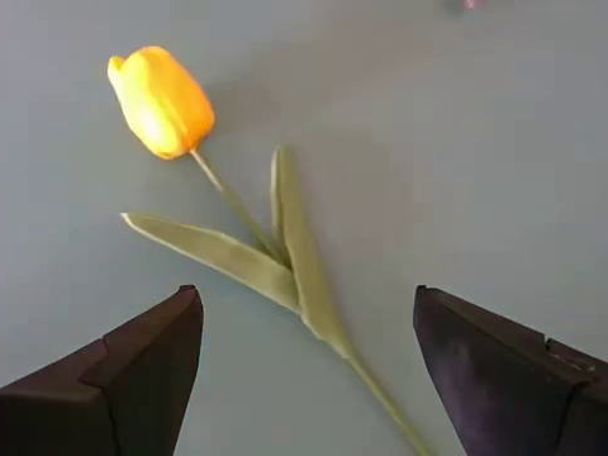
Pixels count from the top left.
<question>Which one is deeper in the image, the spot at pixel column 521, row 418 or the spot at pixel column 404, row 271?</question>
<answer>the spot at pixel column 404, row 271</answer>
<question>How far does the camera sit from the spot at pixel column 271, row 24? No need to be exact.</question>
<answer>20cm</answer>
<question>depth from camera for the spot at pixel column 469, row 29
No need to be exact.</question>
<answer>21cm</answer>
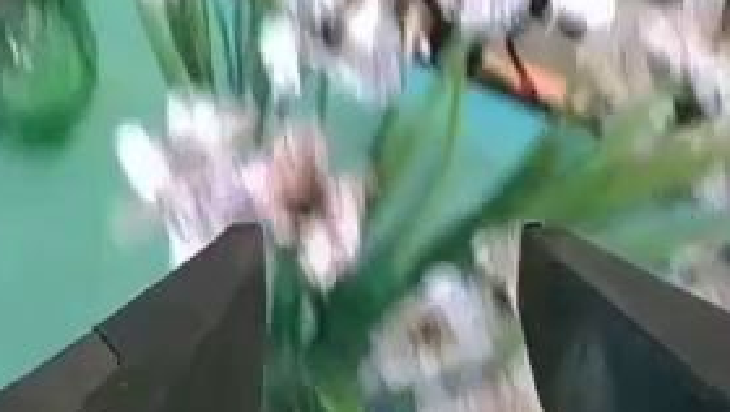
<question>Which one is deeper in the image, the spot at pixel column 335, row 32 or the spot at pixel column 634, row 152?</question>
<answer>the spot at pixel column 634, row 152</answer>
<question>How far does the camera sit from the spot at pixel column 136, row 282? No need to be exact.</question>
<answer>47cm</answer>
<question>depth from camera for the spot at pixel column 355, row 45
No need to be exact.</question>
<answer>17cm</answer>
